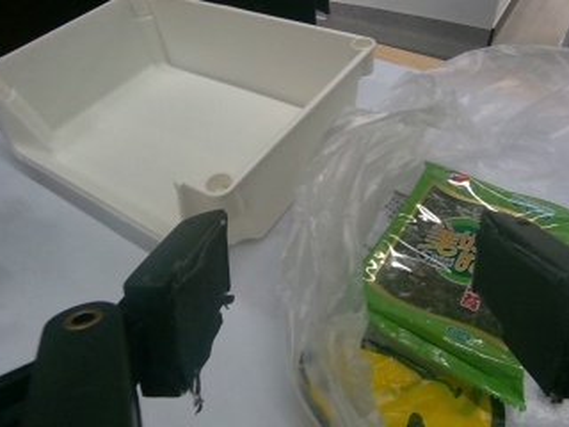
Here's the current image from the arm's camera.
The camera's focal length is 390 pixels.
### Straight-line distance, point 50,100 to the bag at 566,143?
About 45.4 centimeters, straight-line.

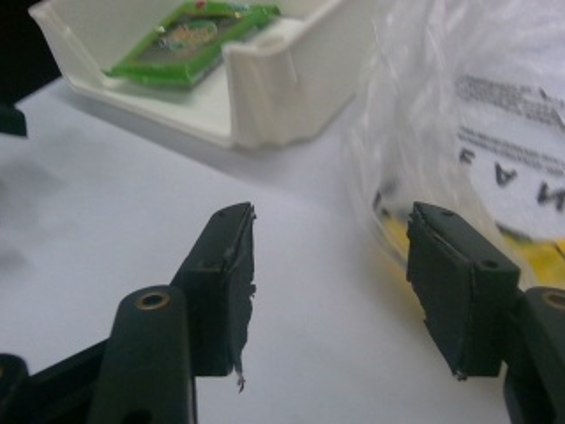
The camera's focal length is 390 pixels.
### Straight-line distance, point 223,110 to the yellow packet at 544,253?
About 24.5 centimeters, straight-line.

